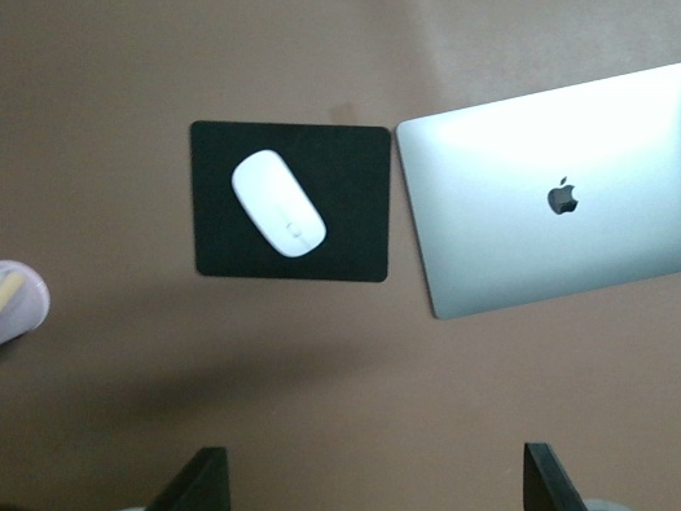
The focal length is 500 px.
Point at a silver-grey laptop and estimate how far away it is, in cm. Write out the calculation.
Position in the image: (566, 190)
Edges: (543, 92), (585, 290)
Size in the image = √((585 − 543)² + (290 − 92)²) = 202 px
Physical size ≈ 21.1 cm
Distance = focal length × physical size ÷ size in the image = 500 × 21.1 ÷ 202 = 52.2 cm
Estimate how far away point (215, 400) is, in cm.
56.7
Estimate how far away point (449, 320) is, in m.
0.55
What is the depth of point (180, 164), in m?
0.52
